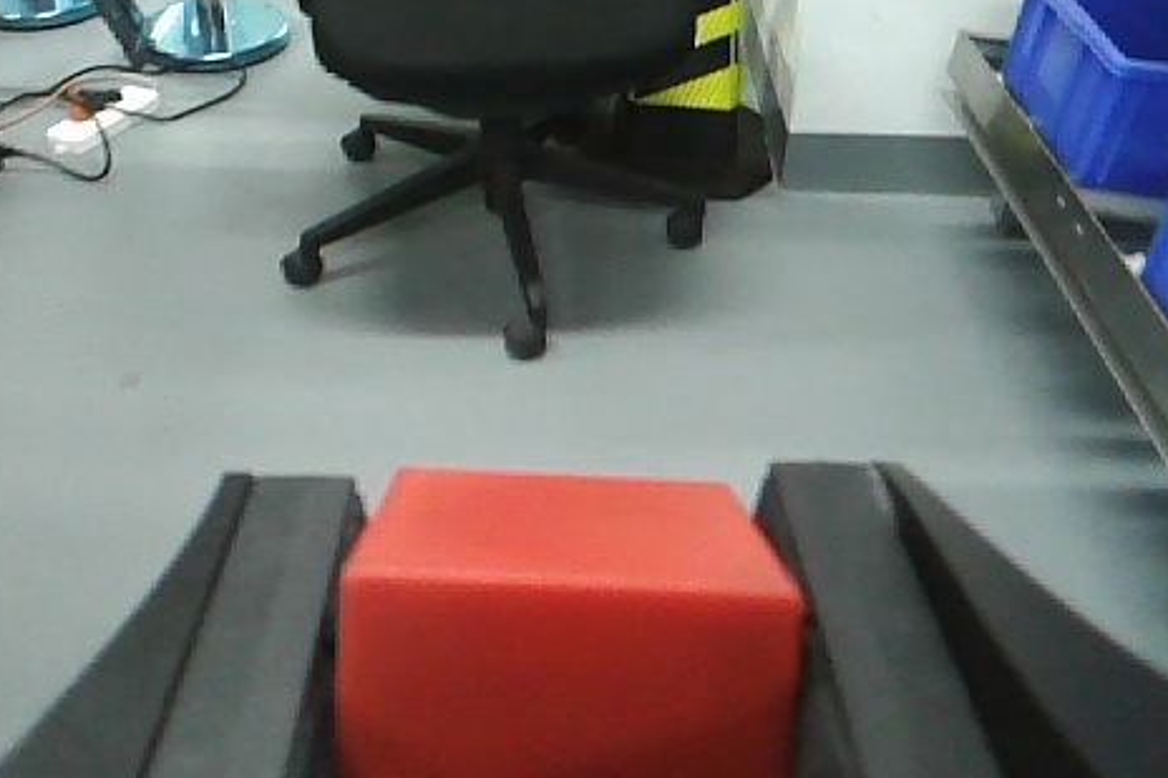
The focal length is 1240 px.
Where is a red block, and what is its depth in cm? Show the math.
Location: (572, 650)
Endpoints: (341, 664), (799, 664)
Apparent size = 799 - 341 = 458 px
True size ≈ 3.3 cm
Distance from the camera = focal length * true size / apparent size = 1240 * 3.3 / 458 = 8.9 cm
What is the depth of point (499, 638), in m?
0.09
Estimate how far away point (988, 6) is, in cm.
189.5
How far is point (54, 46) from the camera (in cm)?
256.9
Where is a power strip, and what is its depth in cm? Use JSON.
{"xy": [74, 134], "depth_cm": 218.6}
